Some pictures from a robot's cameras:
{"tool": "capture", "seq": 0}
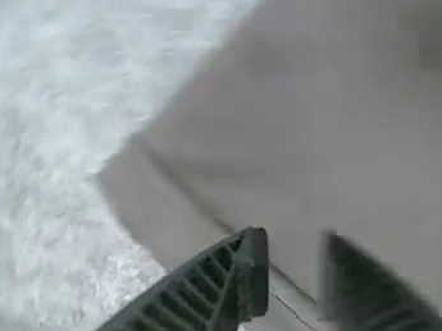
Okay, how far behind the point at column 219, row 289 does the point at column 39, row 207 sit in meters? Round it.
0.12
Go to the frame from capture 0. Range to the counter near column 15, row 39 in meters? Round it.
0.23
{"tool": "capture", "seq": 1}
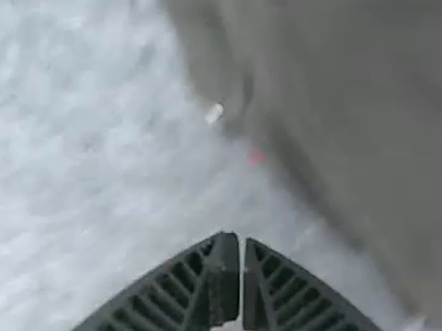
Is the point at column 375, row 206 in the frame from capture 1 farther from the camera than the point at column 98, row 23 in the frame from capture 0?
Yes
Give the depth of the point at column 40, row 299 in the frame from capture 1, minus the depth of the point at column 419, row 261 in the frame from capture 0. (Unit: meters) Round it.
0.08
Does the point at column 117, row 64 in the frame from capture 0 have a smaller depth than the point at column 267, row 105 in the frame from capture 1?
Yes
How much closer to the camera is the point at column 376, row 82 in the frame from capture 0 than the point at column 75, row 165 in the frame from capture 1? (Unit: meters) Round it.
0.08
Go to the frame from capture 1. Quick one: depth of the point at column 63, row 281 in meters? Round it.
0.28
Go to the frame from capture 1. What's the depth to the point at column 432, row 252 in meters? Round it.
0.26
